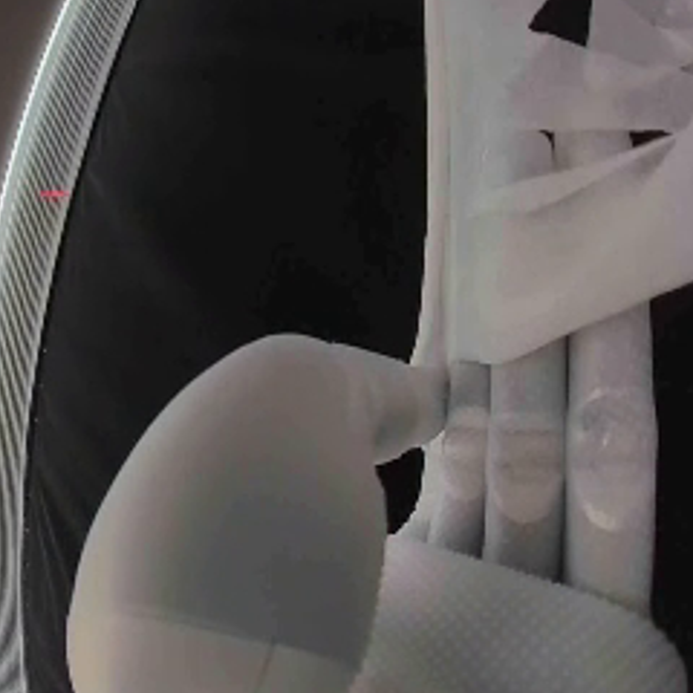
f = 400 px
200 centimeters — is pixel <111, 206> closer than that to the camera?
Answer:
yep
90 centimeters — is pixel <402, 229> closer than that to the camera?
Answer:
yep
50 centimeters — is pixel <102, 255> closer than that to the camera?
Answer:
nope
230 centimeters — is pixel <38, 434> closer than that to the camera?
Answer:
yep
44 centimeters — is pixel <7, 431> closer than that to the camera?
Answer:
nope
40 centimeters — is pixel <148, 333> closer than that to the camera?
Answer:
nope
